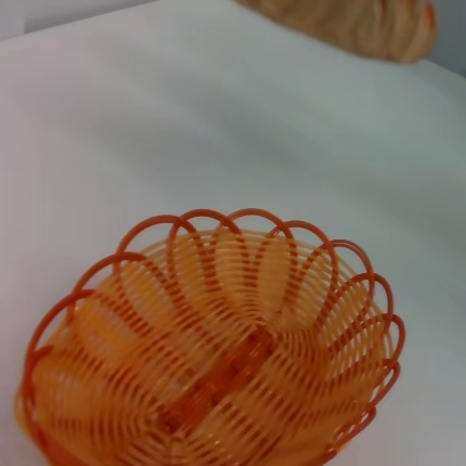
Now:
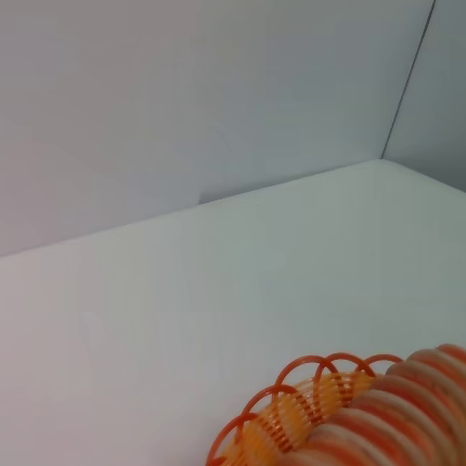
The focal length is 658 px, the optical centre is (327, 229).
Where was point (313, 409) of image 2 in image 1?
[167, 274]
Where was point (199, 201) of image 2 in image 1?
[25, 29]
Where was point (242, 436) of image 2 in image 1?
[74, 316]
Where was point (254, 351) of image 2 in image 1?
[99, 209]
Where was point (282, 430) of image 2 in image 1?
[128, 303]
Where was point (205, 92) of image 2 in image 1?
out of view
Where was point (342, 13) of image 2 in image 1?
out of view
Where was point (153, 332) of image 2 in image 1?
out of view
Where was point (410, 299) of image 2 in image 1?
[282, 141]
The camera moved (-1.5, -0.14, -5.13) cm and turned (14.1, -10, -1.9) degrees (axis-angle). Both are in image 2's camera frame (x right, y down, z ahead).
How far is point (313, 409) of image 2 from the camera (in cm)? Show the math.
In image 1: (167, 274)
Lens distortion: small
Corrected for the turn = (167, 274) rotated by (-14.1, 10, 1.9) degrees = (277, 436)
Shift in x = 277 - 313 = -36 px
Pixels from centre = 277 - 327 = -50 px
Depth = (focal length · move right - pixels from centre · move ahead) / shift = (658 · (-1.5) - (-50) · (-5.13)) / (-36) = (-987 - 256.5) / (-36) = -1243.5 / (-36) = 34.5 cm
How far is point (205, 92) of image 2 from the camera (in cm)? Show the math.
In image 1: out of view, so can't triangulate
Depth by eye ≈ 56.1 cm
